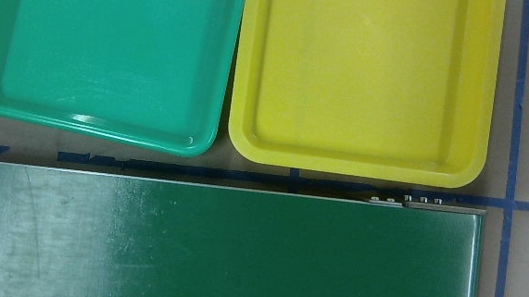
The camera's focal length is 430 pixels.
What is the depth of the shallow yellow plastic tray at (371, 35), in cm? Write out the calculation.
Actual size ≈ 25.9 cm
Opposite edges: (241, 33), (497, 64)
Apparent size = √((497 - 241)² + (64 - 33)²) = 258 px
Depth = focal length × actual size / apparent size = 430 × 25.9 / 258 = 43.2 cm
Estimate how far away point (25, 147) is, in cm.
44.6
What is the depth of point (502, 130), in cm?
46.2
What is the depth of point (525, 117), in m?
0.463
